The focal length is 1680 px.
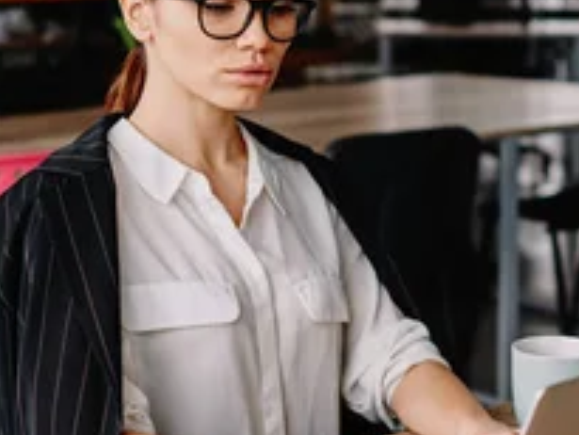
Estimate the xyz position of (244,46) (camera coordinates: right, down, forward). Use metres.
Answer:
(-0.05, -0.20, 2.01)

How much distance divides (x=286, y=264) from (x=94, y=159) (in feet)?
0.96

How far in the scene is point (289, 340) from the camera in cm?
211

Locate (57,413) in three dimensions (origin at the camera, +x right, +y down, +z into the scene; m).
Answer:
(-0.25, 0.22, 1.86)

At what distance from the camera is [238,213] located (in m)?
2.11

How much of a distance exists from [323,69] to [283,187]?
795cm

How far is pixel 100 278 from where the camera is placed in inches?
74.9

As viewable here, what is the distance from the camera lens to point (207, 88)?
6.63ft

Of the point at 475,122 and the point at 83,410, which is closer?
the point at 83,410

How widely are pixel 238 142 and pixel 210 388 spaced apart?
0.32 m

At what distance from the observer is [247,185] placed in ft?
6.97

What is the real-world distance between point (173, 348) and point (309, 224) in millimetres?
276

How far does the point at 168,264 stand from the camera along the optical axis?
6.65 feet

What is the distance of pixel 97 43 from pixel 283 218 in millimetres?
4915

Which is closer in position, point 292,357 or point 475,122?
point 292,357

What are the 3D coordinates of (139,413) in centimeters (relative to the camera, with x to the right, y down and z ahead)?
(-17, 23, 195)

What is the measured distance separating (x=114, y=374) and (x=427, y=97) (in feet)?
12.7

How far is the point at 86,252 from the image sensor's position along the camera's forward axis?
1909mm

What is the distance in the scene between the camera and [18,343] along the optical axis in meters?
1.90

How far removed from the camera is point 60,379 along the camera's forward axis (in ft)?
6.11
